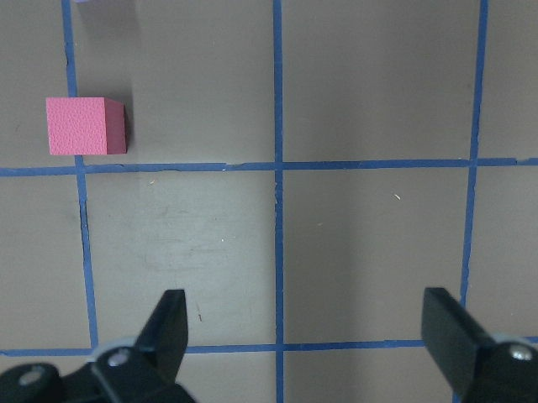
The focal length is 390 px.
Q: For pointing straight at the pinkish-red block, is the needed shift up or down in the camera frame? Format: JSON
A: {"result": "up"}
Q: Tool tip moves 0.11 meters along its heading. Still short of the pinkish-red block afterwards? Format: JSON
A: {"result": true}
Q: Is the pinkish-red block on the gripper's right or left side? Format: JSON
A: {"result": "left"}
